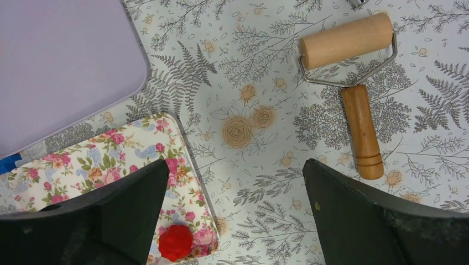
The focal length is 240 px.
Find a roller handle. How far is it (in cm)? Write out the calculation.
Pixel: (355, 99)
Edges: (352, 87), (373, 179)
Size in pixels = sqrt((373 - 352)^2 + (179 - 87)^2) = 94 px
Real size ≈ 11.3 cm
Distance from the camera = focal length * real size / size in pixels = 240 * 11.3 / 94 = 28.9 cm
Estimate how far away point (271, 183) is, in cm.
33.1
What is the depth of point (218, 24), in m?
0.320
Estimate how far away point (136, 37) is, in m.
0.336
